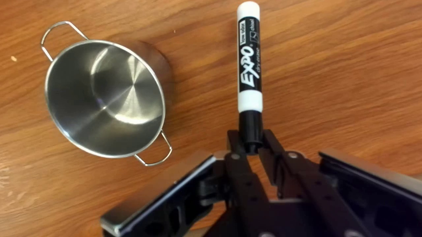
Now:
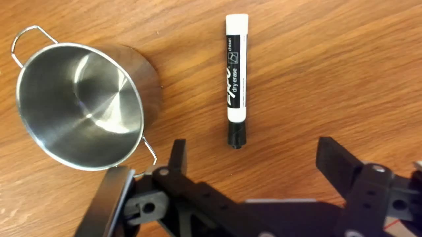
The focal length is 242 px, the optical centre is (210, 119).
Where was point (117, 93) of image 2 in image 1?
[132, 86]
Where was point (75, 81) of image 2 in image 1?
[91, 74]
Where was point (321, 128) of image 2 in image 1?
[317, 127]
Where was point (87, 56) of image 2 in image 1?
[106, 50]
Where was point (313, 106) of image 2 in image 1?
[312, 106]
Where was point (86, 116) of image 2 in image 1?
[101, 107]
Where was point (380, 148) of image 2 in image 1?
[368, 147]
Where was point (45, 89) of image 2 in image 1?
[68, 80]
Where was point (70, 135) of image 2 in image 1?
[88, 125]
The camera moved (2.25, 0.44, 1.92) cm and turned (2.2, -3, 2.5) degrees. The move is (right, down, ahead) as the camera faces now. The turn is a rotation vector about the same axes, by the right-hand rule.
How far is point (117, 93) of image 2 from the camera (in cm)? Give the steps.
In image 1: (132, 86)
Lens distortion: small
Without the rotation = (132, 86) rotated by (-2.2, 3, -2.5) degrees = (145, 99)
Disparity in x = 145 - 117 = 28 px
Pixels from centre = 145 - 210 = -65 px
Depth = (focal length · move right - pixels from centre · move ahead) / disparity = (242 · 2.25 - (-65) · 1.92) / 28 = (544.5 - (-124.8)) / 28 = 669.3 / 28 = 23.9 cm
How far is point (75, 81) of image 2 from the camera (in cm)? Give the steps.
In image 1: (91, 74)
Lens distortion: small
Without the rotation = (91, 74) rotated by (-2.2, 3, -2.5) degrees = (105, 89)
Disparity in x = 105 - 75 = 30 px
Pixels from centre = 105 - 210 = -105 px
Depth = (focal length · move right - pixels from centre · move ahead) / disparity = (242 · 2.25 - (-105) · 1.92) / 30 = (544.5 - (-201.6)) / 30 = 746.1 / 30 = 24.9 cm
